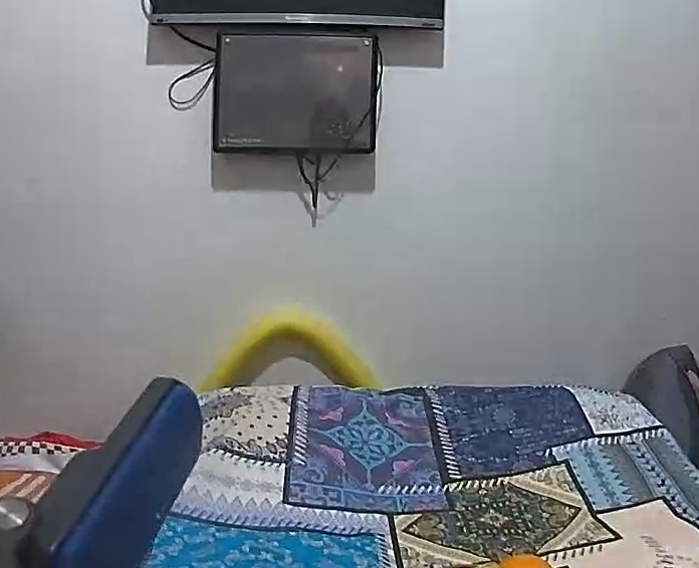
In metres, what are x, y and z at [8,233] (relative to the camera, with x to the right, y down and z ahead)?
(-0.944, -0.107, 1.510)

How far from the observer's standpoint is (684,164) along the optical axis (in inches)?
63.82

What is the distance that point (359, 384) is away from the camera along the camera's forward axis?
5.473 feet

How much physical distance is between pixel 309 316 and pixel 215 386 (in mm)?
323

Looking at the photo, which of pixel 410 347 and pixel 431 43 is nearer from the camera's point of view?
pixel 431 43

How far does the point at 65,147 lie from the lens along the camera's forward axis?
147.9 cm

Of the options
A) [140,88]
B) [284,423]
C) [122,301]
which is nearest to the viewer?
[284,423]

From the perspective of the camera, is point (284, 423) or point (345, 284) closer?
point (284, 423)

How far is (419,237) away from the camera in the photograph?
5.272 ft

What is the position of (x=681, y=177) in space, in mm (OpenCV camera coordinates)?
(983, -306, 1630)

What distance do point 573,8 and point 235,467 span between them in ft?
4.74

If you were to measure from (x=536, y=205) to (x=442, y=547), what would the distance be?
3.834ft

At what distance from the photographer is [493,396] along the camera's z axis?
0.91 metres

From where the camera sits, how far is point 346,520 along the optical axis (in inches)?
27.32

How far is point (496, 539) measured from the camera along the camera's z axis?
647mm

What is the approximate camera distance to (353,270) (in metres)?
1.61

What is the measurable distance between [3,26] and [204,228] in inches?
31.80

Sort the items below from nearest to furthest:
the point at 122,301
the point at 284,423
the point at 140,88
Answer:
the point at 284,423
the point at 140,88
the point at 122,301

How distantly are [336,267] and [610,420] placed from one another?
0.92 meters

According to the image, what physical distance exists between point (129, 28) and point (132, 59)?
83 mm

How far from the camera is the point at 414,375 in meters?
1.70

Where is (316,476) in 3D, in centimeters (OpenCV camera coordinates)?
(-4.7, 24.2, 75.4)
